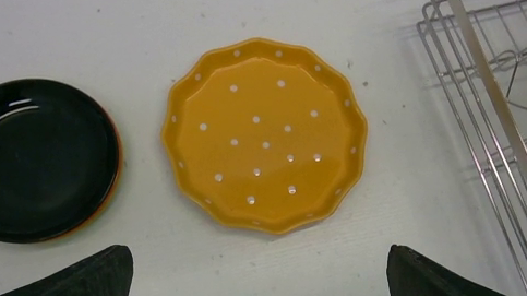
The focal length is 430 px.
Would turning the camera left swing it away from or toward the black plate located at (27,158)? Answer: toward
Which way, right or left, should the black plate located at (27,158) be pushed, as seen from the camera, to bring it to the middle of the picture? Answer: right
